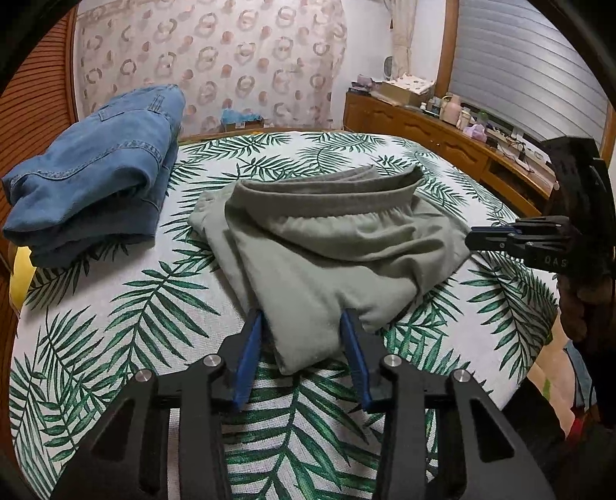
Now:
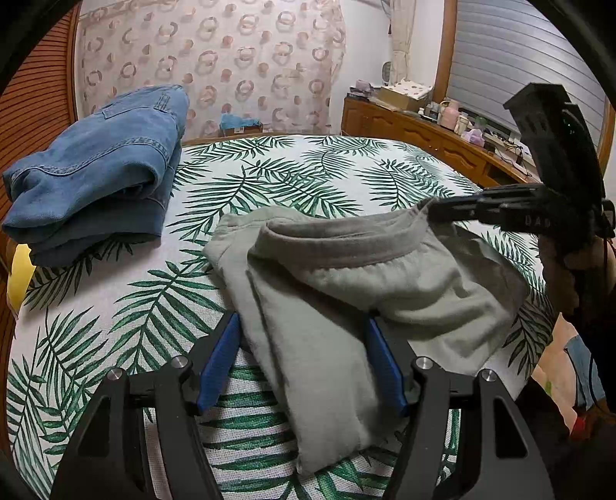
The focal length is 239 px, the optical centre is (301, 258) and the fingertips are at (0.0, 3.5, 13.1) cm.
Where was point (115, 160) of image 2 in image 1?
[108, 164]
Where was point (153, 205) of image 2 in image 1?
[147, 206]
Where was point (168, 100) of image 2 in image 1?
[162, 101]
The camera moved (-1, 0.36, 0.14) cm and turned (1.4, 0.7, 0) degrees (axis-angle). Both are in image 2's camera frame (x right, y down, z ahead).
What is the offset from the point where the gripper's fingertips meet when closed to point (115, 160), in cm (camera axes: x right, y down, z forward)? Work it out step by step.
Match in image 1: (108, 164)
Lens distortion: too large to triangulate
Depth ≈ 11.7 cm
Right of the camera ≈ -13.0 cm
Down from the camera ≈ -6.9 cm
From the fingertips = (right, down, depth) - fingertips = (-13.0, -6.9, 11.7) - (0.0, 3.5, 13.1) = (-13.0, -10.4, -1.4) cm
Would the fingertips close on that exact spot? no
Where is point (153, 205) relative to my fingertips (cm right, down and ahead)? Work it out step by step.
Match in image 1: (147, 206)
Lens distortion: too large to triangulate
Depth ≈ 15.4 cm
Right of the camera ≈ -11.4 cm
Down from the camera ≈ -4.1 cm
From the fingertips = (right, down, depth) - fingertips = (-11.4, -4.1, 15.4) - (0.0, 3.5, 13.1) = (-11.4, -7.6, 2.3) cm
Would the fingertips close on that exact spot? no
